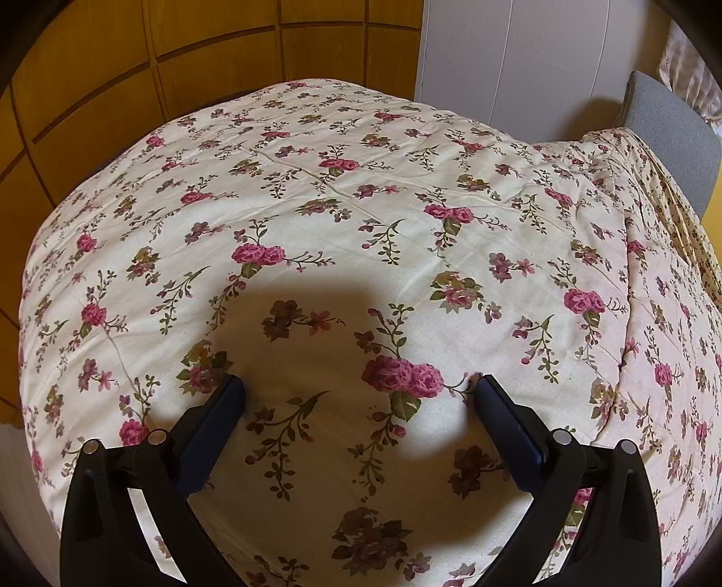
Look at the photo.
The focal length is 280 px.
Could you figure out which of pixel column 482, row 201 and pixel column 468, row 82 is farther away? That's pixel column 468, row 82.
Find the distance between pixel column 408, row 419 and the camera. It's about 97 mm away.
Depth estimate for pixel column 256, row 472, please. It's about 84 mm away.
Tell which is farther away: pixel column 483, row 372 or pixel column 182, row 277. Pixel column 182, row 277 is farther.
